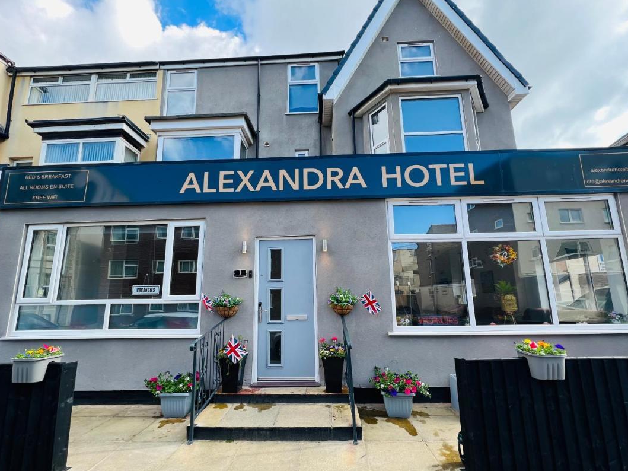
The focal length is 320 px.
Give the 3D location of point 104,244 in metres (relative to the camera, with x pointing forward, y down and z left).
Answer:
(6.08, 0.17, 4.05)

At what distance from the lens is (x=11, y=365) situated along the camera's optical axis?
11.1 ft

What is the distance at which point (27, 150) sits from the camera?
10020 mm

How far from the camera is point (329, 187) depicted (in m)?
5.83

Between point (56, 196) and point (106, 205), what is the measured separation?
99cm

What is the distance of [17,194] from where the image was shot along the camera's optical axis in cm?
604

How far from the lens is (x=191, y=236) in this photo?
5955 mm

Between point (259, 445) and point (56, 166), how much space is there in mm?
6191

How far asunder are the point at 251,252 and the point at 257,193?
1.10 m

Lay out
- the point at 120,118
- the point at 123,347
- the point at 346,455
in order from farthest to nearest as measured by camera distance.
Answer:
1. the point at 120,118
2. the point at 123,347
3. the point at 346,455

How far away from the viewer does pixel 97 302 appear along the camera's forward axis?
5.78 meters

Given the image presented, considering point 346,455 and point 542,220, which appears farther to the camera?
point 542,220

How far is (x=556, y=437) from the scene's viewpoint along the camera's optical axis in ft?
10.0

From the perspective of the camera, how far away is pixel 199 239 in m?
5.91

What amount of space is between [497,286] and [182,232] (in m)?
5.90

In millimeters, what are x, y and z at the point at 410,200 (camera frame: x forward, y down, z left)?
(5853, -644, -1774)

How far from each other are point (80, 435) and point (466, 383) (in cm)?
500

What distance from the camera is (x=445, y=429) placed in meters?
4.22

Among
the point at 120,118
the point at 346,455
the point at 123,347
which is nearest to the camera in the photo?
the point at 346,455

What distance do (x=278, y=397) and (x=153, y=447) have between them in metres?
1.74

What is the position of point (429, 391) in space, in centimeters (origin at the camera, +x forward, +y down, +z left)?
(514, 259, -191)

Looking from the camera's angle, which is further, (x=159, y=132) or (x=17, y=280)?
(x=159, y=132)
